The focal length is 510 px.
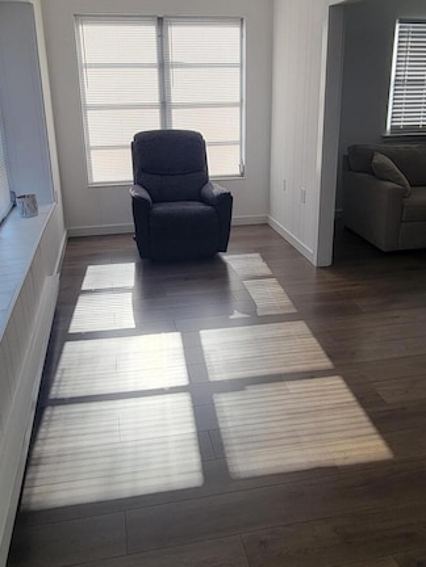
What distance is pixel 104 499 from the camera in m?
2.01

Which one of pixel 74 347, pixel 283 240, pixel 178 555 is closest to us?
pixel 178 555

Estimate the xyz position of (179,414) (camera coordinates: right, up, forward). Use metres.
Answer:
(-0.16, -0.62, 2.48)

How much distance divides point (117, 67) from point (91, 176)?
1084mm

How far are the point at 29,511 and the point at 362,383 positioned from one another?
1656 millimetres

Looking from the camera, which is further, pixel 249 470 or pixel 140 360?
pixel 140 360

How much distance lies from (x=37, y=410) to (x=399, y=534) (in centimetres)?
168

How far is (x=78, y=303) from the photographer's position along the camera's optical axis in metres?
3.68

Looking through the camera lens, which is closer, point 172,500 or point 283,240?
point 172,500

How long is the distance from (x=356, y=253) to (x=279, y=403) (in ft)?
8.00

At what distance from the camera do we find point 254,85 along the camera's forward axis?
16.5 ft

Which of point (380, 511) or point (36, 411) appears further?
point (36, 411)

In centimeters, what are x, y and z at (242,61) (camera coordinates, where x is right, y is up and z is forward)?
(30, 225, 498)

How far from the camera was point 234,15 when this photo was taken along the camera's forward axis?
477 centimetres

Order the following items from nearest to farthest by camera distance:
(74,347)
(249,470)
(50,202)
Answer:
(249,470) < (74,347) < (50,202)

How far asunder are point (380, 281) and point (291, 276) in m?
0.70

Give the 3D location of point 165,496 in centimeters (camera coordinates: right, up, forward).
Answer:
(-18, -82, 202)

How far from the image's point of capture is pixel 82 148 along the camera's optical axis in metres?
4.94

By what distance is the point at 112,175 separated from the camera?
514cm

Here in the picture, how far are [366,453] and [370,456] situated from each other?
21 millimetres

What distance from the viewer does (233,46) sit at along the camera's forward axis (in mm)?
4944

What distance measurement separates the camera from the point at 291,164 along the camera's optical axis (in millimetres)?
4718

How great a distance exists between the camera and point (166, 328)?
3285 mm
